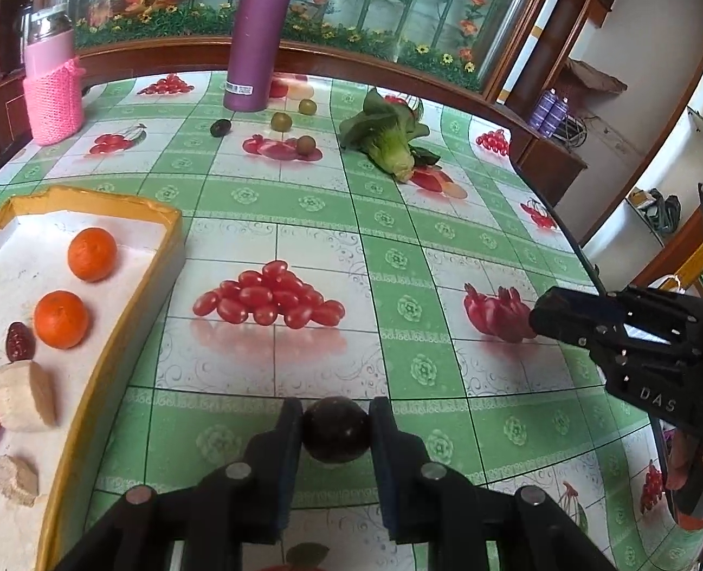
How far is the spot at (502, 397) from where the picture was taken?
21.4 centimetres
Report the depth value at the spot at (503, 118).
117.3 centimetres
In this picture, how far from the camera is the spot at (248, 272)?
21.7 centimetres
Camera distance of the spot at (70, 151)?
25.7 centimetres
I'm wondering how far the spot at (70, 151) is from the spot at (502, 397).
49.3 centimetres
If you measured straight from the spot at (248, 272) to the spot at (578, 387) with a ruler, what would you get?
30.1 centimetres
